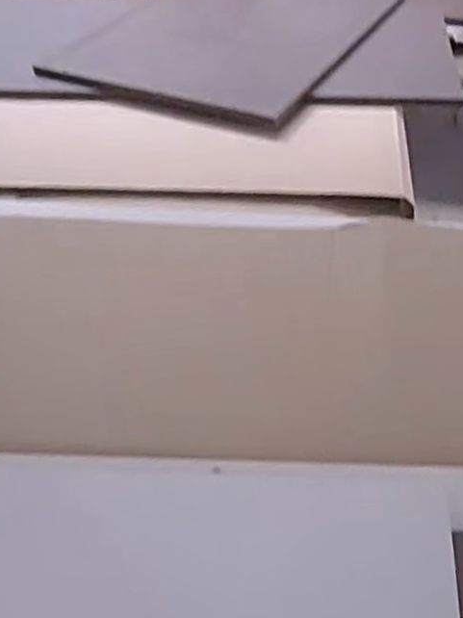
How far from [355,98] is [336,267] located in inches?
25.51

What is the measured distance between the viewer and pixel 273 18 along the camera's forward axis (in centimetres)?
204.8

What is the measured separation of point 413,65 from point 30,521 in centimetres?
123.5

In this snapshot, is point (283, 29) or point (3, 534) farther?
point (283, 29)

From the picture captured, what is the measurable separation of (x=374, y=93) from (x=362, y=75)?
62 millimetres

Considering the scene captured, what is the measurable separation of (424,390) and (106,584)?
427mm

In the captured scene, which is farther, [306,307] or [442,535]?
[306,307]

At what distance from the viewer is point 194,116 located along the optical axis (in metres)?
1.446

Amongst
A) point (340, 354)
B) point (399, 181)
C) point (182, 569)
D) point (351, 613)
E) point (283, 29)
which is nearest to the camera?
point (351, 613)

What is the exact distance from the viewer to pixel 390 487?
0.694m

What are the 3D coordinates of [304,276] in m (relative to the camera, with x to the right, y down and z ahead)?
(0.097, -0.040, 0.938)

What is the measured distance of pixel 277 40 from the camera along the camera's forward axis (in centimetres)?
196.9

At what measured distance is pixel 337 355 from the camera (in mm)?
893

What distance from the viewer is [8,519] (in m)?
0.718

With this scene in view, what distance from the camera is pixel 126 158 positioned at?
1463 mm

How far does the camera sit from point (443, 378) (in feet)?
2.757

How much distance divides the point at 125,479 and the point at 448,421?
381 mm

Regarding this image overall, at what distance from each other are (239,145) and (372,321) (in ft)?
2.029

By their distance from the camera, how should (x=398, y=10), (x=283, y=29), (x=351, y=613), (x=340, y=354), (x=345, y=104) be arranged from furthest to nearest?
(x=283, y=29)
(x=398, y=10)
(x=345, y=104)
(x=340, y=354)
(x=351, y=613)

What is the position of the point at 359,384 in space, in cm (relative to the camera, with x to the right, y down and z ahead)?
(16.0, 9.5, 87.7)

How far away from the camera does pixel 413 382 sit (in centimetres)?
85.6

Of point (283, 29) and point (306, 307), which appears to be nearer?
point (306, 307)

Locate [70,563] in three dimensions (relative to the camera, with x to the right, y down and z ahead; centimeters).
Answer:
(-16.0, 25.5, 71.2)
